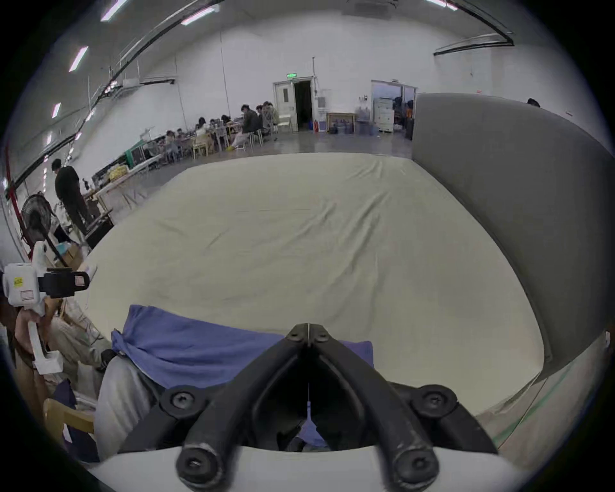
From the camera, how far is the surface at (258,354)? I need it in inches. 10.6 in.
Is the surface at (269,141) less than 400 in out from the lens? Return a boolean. True
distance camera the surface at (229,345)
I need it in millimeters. 281 mm.
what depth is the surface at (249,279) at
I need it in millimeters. 404 mm.
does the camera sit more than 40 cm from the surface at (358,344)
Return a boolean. False
